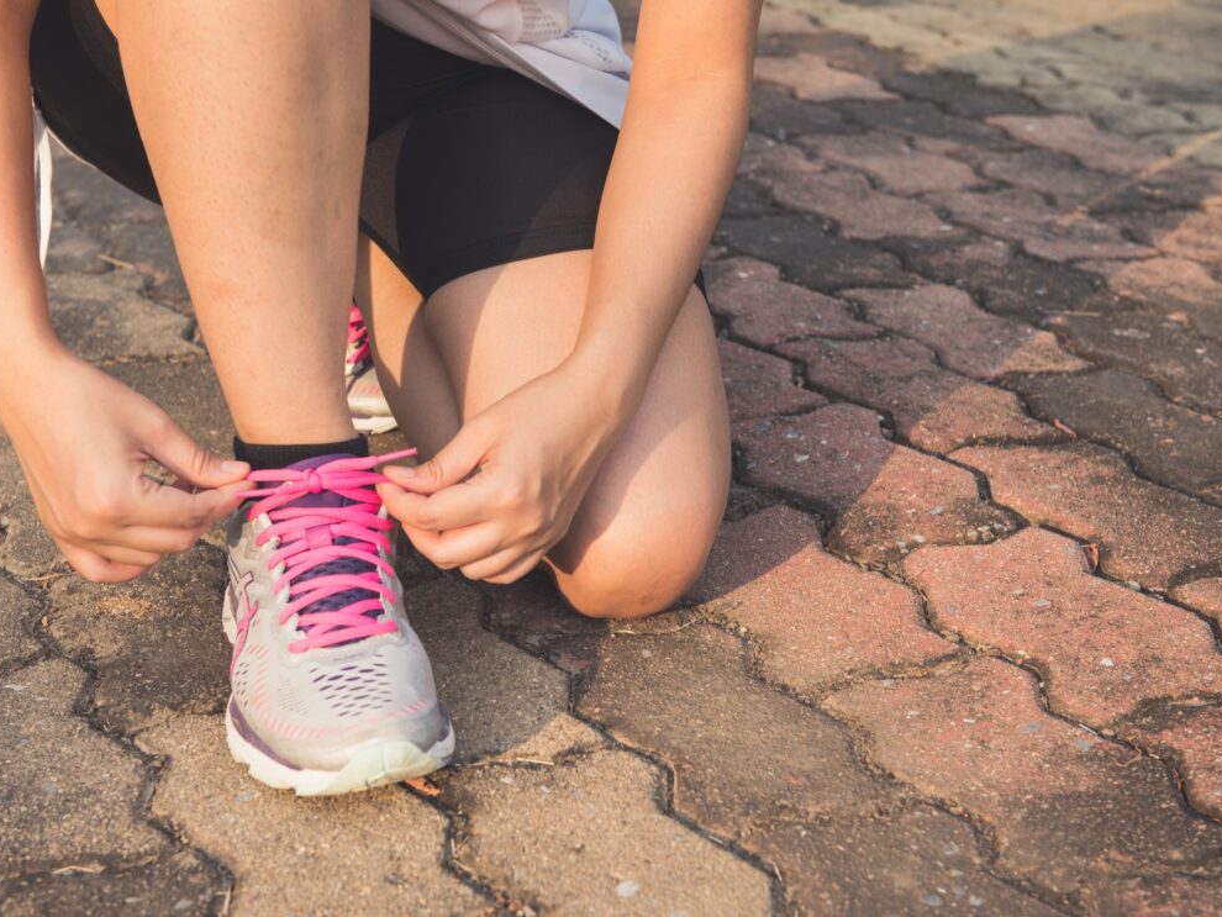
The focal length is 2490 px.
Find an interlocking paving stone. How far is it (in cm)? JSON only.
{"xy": [1033, 779], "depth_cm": 120.8}
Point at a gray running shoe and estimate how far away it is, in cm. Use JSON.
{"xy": [325, 638], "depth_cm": 118.8}
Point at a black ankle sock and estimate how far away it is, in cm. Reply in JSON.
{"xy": [295, 452], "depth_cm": 122.4}
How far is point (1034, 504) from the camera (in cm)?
146.9
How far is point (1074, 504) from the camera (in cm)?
147.2
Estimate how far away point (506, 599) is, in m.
1.360
